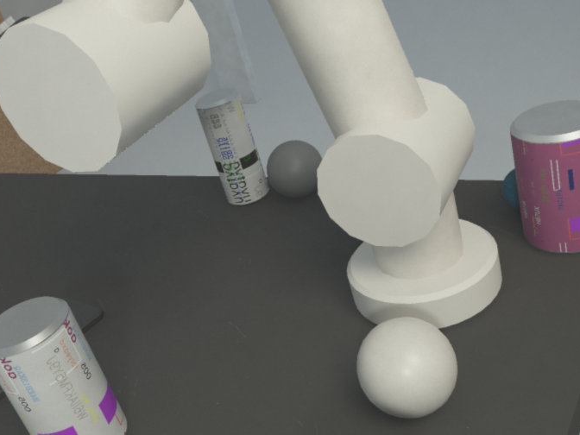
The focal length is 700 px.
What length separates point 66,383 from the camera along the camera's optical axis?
0.485 m

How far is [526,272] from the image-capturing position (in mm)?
586

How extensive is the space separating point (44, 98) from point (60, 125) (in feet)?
0.059

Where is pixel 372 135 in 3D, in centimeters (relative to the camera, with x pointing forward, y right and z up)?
(48.6, 5.7, 5.6)

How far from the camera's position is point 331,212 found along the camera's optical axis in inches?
21.17

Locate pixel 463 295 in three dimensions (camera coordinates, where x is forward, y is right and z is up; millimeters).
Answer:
(539, 132, -60)

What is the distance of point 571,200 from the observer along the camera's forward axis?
1.845ft

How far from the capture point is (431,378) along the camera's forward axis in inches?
17.51

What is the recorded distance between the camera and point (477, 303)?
21.59 inches

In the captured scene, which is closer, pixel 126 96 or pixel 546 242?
pixel 126 96

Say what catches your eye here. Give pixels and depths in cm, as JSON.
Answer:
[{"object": "ball", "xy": [406, 368], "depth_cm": 44.4}, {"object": "can", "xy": [50, 371], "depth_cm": 47.5}]

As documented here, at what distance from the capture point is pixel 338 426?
49.1 centimetres

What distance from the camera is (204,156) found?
2874mm

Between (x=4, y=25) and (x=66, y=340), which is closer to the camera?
(x=66, y=340)

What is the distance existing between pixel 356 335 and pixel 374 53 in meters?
0.227

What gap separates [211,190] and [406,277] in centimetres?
40.6

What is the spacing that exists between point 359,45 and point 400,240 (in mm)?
146

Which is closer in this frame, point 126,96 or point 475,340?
point 126,96
